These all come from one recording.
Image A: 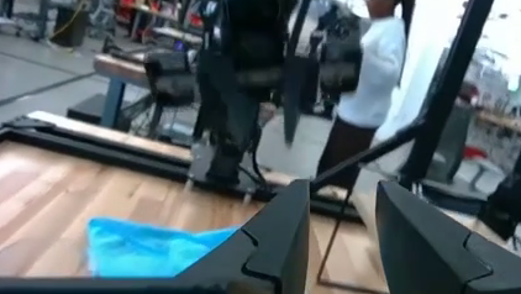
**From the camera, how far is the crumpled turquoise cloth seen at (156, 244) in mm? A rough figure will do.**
about 537 millimetres

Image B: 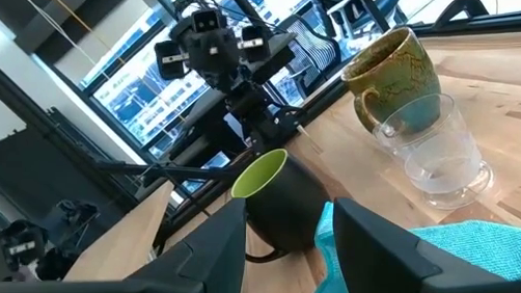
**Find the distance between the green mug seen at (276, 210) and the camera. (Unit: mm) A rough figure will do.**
about 368 millimetres

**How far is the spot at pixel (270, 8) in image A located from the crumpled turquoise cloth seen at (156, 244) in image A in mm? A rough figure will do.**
about 349 millimetres

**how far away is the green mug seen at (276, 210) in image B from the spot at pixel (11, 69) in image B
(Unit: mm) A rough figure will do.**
about 4168 millimetres

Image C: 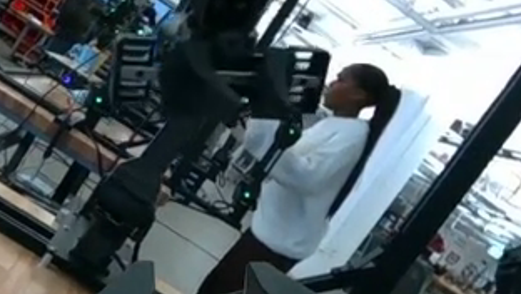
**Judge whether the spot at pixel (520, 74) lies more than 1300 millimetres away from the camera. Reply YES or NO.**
NO

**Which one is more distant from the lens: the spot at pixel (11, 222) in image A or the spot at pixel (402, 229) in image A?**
the spot at pixel (11, 222) in image A

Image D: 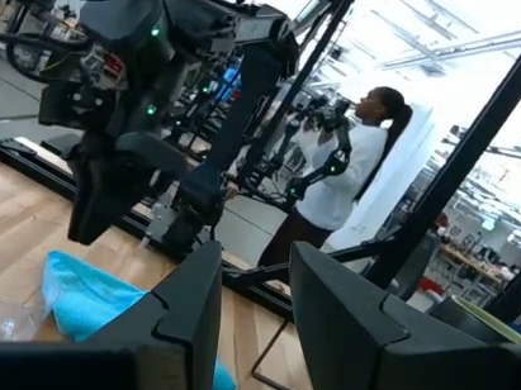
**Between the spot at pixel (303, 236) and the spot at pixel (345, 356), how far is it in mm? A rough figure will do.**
about 2382 millimetres

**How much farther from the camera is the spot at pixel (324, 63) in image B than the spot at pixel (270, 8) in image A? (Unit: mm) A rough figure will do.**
2797 millimetres

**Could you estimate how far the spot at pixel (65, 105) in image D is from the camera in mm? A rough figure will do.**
about 338 millimetres

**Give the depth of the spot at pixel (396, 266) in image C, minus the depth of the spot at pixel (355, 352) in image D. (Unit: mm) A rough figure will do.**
722 millimetres

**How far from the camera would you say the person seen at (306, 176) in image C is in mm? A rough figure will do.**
about 2218 millimetres

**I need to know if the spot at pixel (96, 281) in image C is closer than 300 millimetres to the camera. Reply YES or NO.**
NO

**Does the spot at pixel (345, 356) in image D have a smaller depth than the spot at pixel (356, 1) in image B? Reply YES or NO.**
YES

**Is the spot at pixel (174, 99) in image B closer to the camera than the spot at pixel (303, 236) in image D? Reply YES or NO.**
NO

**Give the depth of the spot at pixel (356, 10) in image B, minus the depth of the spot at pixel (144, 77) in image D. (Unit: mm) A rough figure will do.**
3058 millimetres

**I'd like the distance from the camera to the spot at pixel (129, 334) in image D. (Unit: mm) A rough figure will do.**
about 59 millimetres

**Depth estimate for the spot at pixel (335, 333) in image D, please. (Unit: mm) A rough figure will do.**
about 73 millimetres

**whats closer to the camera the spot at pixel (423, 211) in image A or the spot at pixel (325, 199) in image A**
the spot at pixel (423, 211) in image A

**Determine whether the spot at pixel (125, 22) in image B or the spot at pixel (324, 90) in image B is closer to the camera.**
the spot at pixel (324, 90) in image B

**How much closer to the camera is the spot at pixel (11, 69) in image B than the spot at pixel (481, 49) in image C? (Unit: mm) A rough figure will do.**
1223 millimetres

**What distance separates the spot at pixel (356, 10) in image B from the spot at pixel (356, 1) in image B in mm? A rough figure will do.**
about 124 millimetres

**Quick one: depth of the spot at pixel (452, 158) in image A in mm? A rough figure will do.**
about 2916 millimetres

